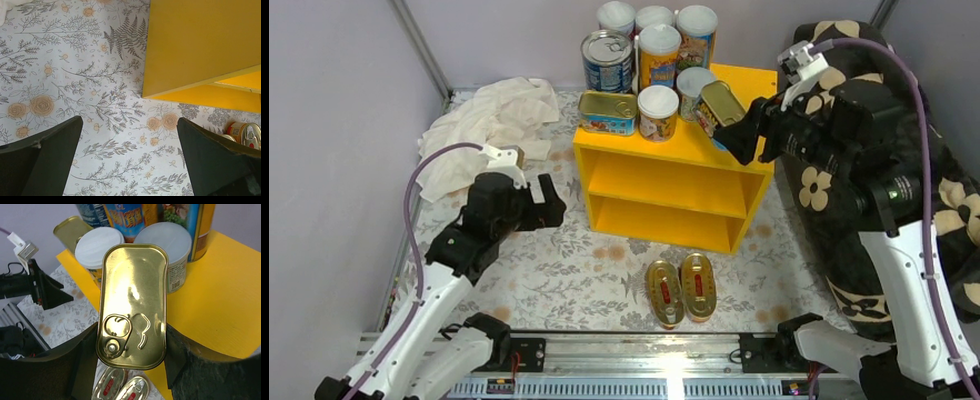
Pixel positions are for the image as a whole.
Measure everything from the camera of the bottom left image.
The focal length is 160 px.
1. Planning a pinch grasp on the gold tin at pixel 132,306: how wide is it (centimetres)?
About 5.2 centimetres.
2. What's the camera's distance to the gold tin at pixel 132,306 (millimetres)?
About 127 millimetres.
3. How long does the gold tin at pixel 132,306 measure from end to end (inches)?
About 3.9 inches.
